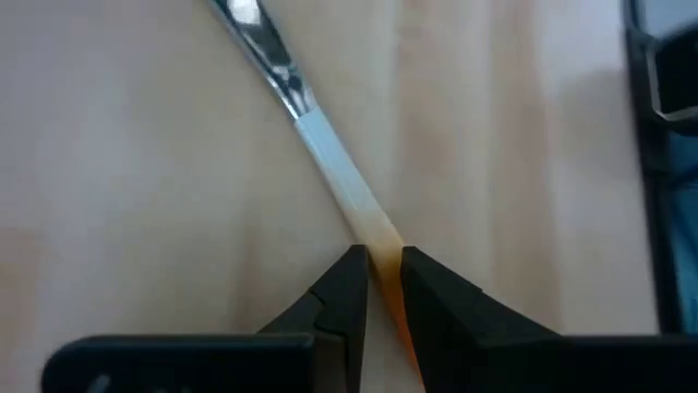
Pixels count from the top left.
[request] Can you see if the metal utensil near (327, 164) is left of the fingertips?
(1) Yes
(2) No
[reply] (1)
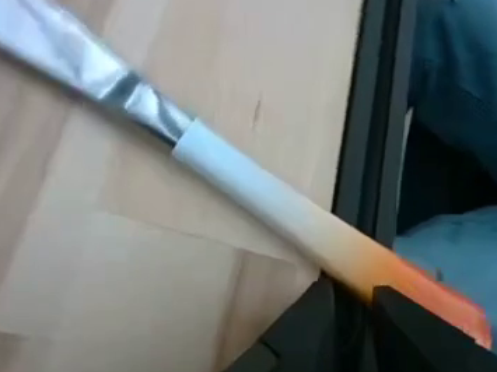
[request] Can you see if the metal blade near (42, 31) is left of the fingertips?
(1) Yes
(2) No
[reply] (1)
